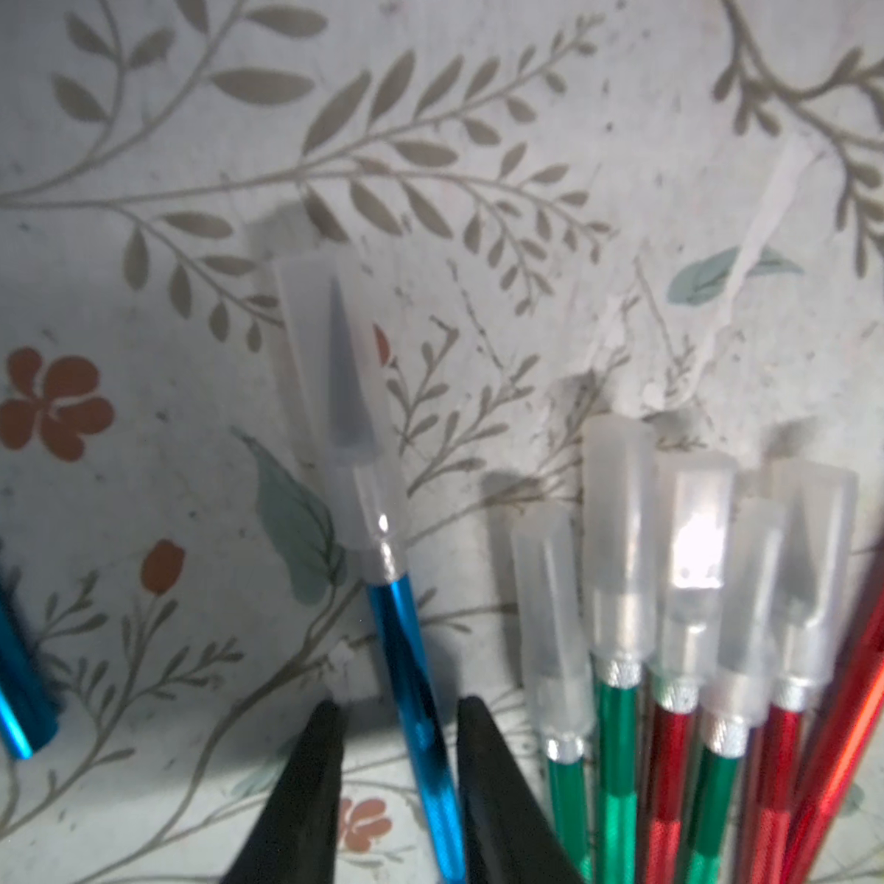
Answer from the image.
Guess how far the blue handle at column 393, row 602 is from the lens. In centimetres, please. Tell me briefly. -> Depth: 8.4 cm.
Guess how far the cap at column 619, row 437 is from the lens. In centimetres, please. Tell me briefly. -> Depth: 8.3 cm.
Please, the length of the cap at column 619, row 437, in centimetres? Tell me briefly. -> It measures roughly 4.7 cm.
